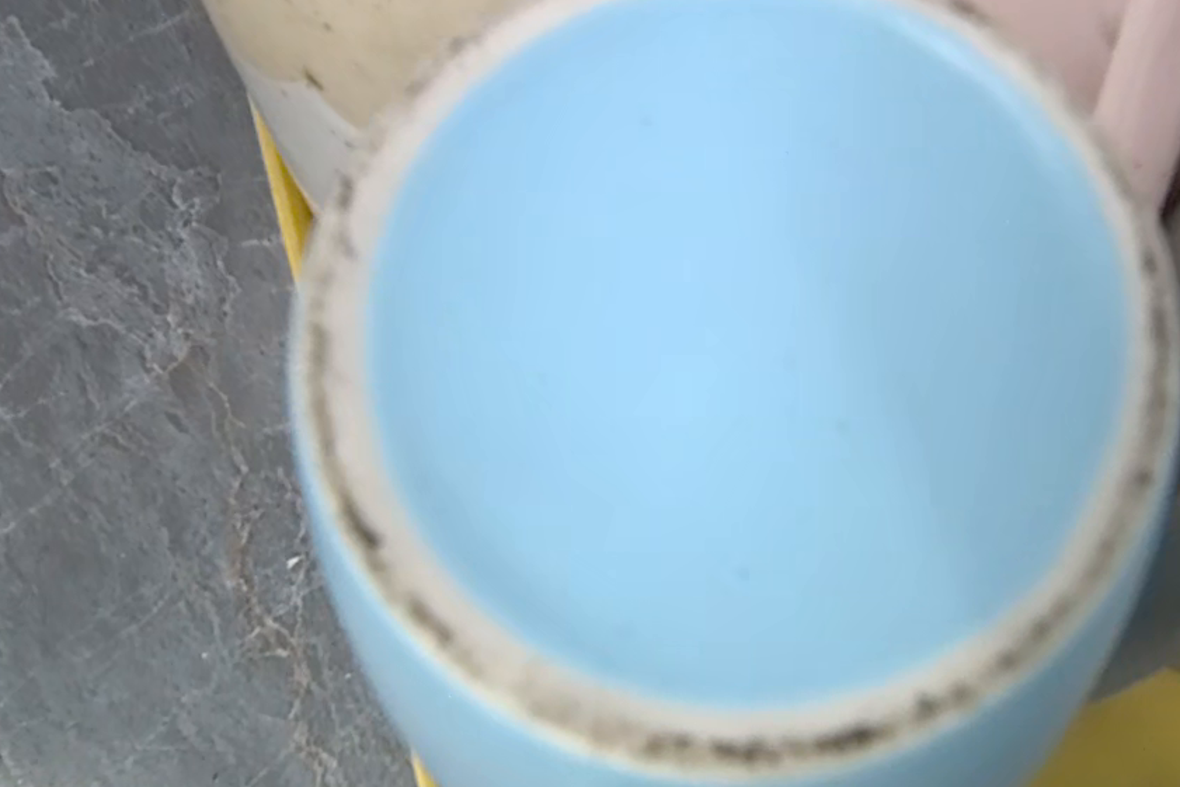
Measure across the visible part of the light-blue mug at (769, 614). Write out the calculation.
Real size ~ 5.3 cm
Edge pixels: (291, 357), (1042, 761)
Size in pixels = sqrt((1042 - 291)**2 + (761 - 357)**2) = 853 px
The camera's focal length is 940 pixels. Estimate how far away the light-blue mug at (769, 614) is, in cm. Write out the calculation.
Distance = focal length * real size / size in pixels = 940 * 5.3 / 853 = 5.8 cm
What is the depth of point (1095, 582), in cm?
5.6
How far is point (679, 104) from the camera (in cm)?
6.5
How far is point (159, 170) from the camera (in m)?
0.209
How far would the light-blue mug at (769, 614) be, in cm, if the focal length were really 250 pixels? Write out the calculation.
Distance = focal length * real size / size in pixels = 250 * 5.3 / 853 = 1.6 cm
